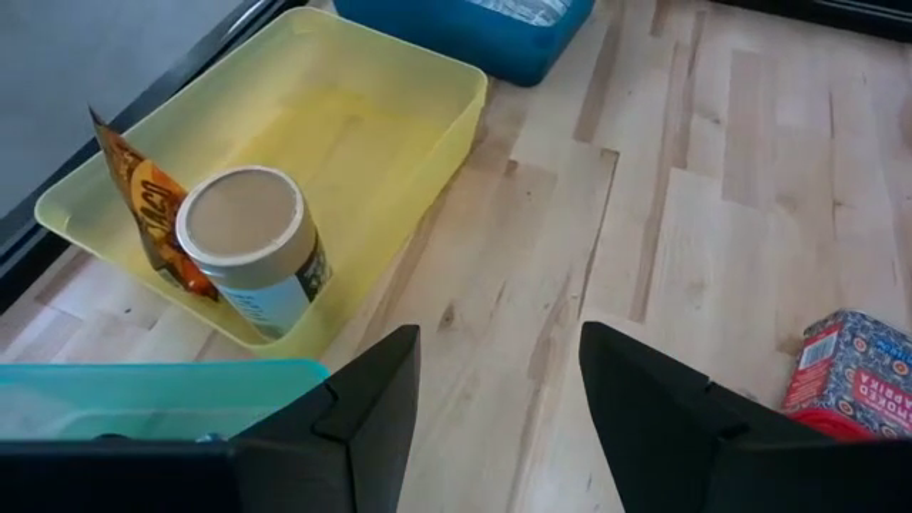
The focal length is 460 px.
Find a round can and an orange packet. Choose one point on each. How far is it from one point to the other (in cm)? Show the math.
Round can: pixel (248, 237), depth ≈ 21.1 cm
Orange packet: pixel (153, 194), depth ≈ 25.9 cm
Gap across the image ≈ 8.2 cm
Depth gap = 25.9 - 21.1 = 4.8 cm
Total distance = sqrt(gap across the image^2 + depth gap^2) = sqrt(8.2^2 + 4.8^2) = 9.5 cm
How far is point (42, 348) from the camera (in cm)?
29.3
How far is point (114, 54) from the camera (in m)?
0.441
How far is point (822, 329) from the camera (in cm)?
28.8
